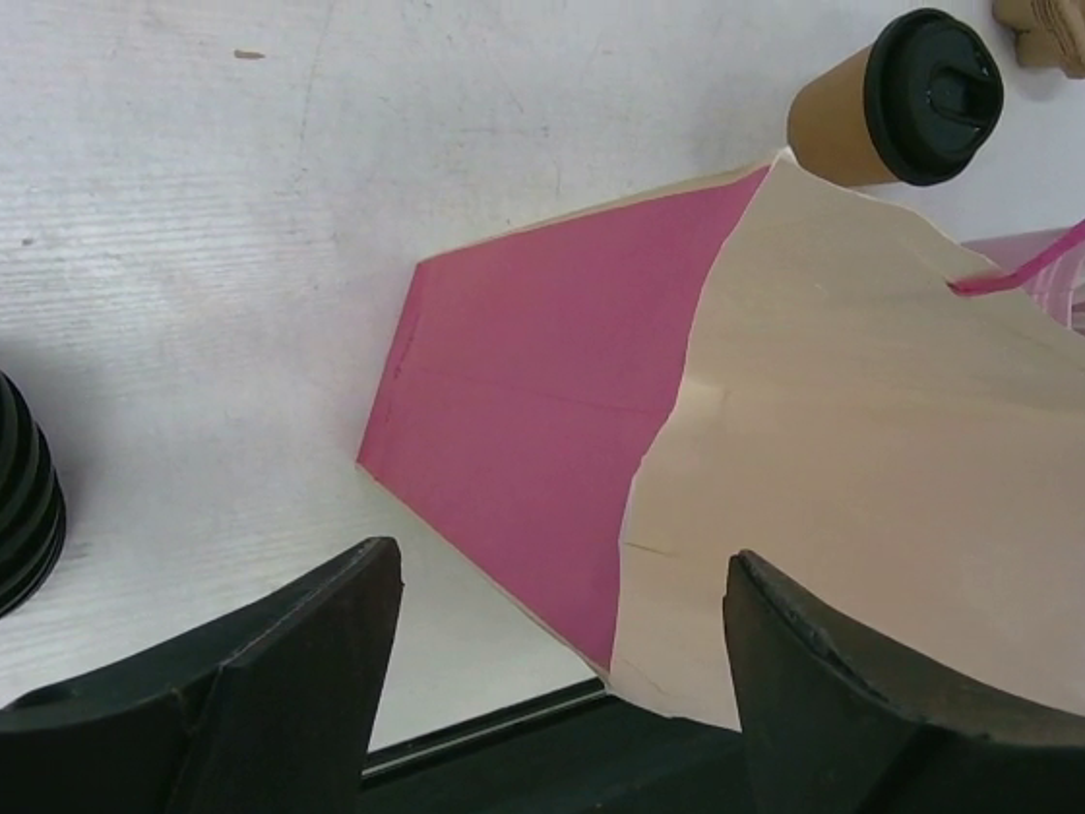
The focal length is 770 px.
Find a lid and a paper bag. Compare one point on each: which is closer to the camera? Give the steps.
Lid: at (930, 76), depth ≈ 39.2 cm
Paper bag: at (642, 388), depth ≈ 16.6 cm
Depths: 16.6 < 39.2
Closer: paper bag
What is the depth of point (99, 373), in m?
0.327
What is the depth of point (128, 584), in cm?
34.3
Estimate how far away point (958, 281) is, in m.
0.186
